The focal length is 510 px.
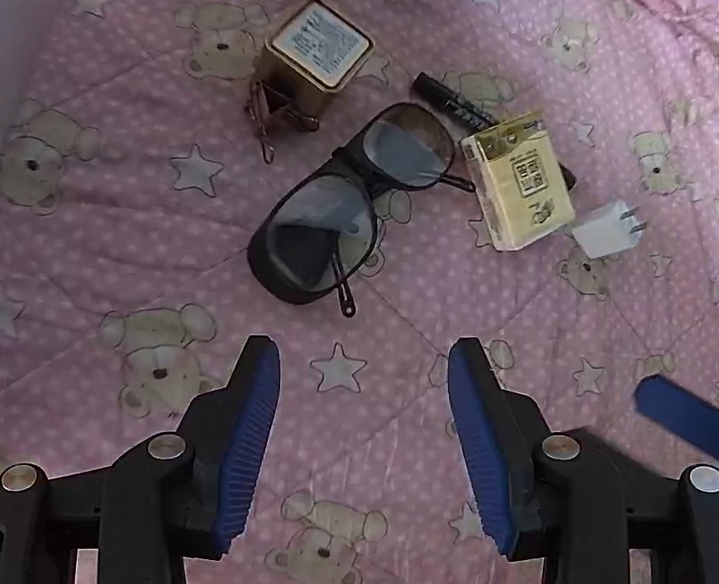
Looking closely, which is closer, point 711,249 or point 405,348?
point 405,348

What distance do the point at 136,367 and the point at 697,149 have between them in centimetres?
49.0

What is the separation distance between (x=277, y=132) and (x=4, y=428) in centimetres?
21.6

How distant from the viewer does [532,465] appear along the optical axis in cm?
7.9

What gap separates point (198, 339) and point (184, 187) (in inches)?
3.04

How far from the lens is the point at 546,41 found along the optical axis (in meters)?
0.35

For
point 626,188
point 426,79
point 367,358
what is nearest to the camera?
point 367,358

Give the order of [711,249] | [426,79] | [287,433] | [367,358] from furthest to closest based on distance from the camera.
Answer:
1. [711,249]
2. [426,79]
3. [367,358]
4. [287,433]

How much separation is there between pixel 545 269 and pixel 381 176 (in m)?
0.14

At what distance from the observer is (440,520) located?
0.901ft

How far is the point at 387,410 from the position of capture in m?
0.27

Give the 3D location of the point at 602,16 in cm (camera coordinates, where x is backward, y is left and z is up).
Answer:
(-37.1, -22.2, 24.1)

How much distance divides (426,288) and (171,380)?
0.484 ft

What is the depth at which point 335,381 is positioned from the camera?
0.26 m

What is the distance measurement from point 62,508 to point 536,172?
0.29 meters

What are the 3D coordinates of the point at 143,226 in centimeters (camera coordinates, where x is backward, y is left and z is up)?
(-23.7, 10.8, 3.0)

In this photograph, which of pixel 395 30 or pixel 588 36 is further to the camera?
pixel 588 36

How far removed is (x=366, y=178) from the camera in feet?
0.86

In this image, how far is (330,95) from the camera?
23.4 centimetres

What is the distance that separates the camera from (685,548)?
6.0cm

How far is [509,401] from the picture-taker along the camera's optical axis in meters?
0.10

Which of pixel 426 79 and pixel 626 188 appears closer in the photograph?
pixel 426 79

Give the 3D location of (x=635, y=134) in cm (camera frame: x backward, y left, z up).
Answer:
(-36.8, -23.4, 12.6)
